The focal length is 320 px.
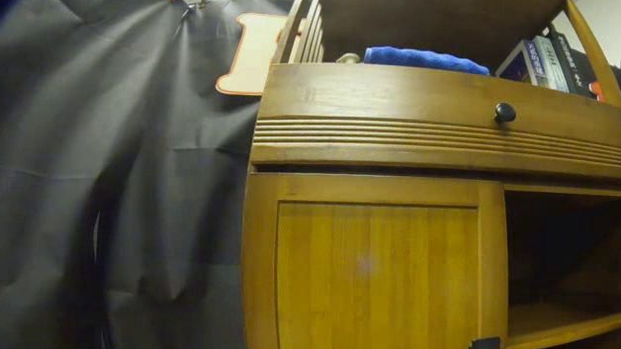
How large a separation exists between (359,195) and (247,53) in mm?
677

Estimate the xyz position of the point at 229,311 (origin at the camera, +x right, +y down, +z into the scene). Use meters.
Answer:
(-0.200, 0.333, 0.637)

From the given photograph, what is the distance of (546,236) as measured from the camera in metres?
0.534

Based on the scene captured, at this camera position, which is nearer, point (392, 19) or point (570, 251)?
point (570, 251)

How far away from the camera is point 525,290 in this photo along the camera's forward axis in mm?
545

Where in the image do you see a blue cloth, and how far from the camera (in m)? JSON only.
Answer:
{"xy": [424, 59], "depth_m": 0.370}

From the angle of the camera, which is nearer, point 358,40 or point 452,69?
point 452,69

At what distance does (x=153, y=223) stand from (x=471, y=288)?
62.6cm

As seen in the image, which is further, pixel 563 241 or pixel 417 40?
pixel 417 40

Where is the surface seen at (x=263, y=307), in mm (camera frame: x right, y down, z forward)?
(-50, 136, 269)

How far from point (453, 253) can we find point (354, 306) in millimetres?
112

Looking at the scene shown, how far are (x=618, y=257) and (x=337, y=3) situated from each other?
809mm

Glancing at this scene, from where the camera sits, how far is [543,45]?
476 millimetres

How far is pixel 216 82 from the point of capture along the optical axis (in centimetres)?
77.5

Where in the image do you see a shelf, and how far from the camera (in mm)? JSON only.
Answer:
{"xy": [562, 325], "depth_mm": 281}

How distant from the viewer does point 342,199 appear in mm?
296

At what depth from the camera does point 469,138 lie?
302 mm

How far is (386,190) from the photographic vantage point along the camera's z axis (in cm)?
29.5

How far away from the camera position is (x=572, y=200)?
0.326 metres
